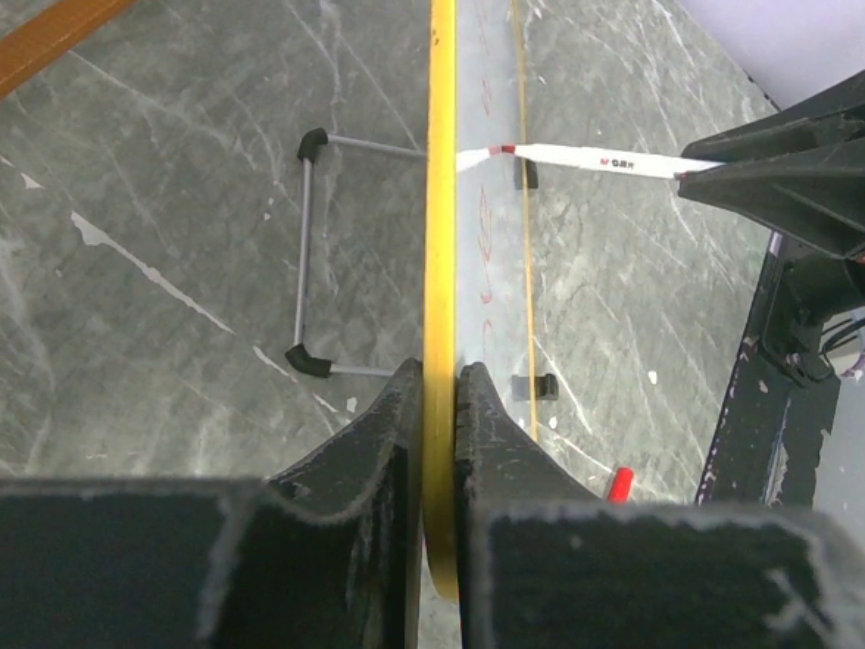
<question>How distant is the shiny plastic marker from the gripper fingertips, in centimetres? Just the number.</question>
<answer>16.3</answer>
